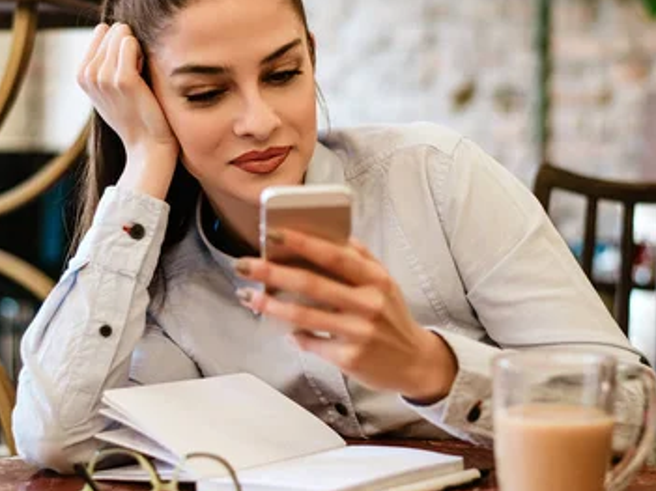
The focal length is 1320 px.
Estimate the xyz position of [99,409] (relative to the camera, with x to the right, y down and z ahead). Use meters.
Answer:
(-0.21, 0.15, 1.22)

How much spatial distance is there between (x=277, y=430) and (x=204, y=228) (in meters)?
0.37

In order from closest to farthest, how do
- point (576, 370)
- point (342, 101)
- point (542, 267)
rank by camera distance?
point (576, 370) → point (542, 267) → point (342, 101)

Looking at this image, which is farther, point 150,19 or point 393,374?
point 150,19

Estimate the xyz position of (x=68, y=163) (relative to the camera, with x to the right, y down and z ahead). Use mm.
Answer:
(-414, -131, 2091)

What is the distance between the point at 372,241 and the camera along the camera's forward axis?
1385 mm

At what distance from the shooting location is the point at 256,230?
1.43 metres

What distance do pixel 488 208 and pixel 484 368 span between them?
265 mm

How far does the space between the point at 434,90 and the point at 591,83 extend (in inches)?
23.9

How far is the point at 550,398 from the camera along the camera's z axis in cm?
93

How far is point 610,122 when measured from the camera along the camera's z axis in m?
4.94

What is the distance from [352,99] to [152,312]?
392 cm

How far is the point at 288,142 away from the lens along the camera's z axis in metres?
1.29

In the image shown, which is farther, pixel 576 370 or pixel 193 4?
pixel 193 4

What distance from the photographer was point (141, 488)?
110cm

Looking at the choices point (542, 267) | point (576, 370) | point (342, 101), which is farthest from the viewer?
point (342, 101)

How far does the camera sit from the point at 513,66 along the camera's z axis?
16.5 ft

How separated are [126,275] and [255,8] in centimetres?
29

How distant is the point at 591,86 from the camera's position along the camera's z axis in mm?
4951

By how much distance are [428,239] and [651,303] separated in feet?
10.3

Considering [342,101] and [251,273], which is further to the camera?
[342,101]

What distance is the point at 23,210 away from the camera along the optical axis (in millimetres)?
4176

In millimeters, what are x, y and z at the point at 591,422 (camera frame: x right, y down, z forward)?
(181, 122, 916)
